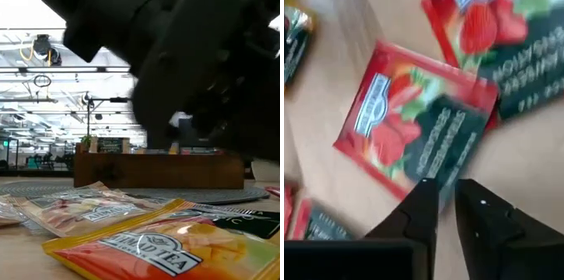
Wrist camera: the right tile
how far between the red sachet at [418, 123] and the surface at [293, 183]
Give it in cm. 11.0
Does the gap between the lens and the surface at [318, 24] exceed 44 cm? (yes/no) no
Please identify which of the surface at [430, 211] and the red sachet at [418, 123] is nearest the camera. surface at [430, 211]
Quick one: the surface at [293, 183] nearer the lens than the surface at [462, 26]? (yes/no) no
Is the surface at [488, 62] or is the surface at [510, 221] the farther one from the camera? surface at [488, 62]
